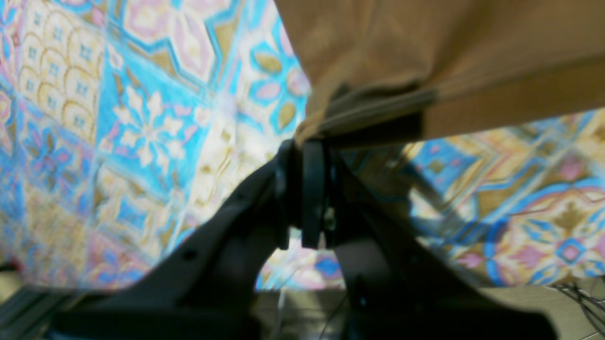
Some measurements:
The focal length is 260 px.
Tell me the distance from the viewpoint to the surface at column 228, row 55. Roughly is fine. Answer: Estimated at 15 cm.
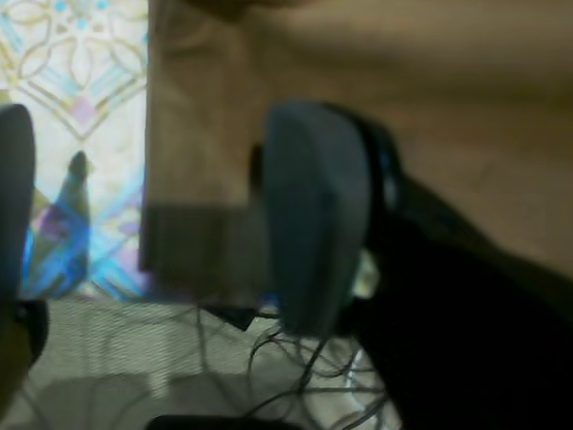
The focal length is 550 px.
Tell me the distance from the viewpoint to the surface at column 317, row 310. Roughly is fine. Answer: Estimated at 9 cm.
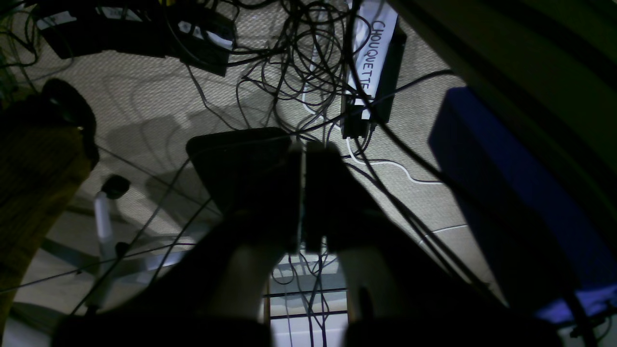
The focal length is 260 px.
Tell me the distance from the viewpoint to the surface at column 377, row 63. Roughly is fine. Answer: Estimated at 60 cm.
